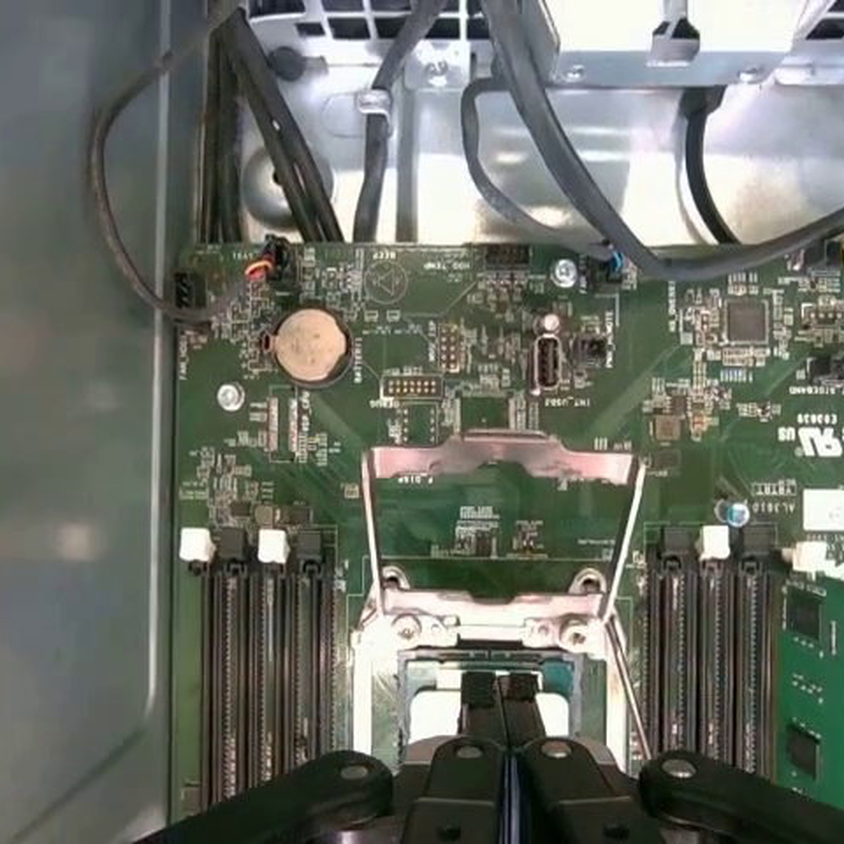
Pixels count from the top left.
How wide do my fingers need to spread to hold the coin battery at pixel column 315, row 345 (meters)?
I'd say 0.021 meters.
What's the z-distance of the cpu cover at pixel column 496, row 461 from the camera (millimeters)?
Maybe 189 millimeters.
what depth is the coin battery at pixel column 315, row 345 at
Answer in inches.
7.6 inches or so.
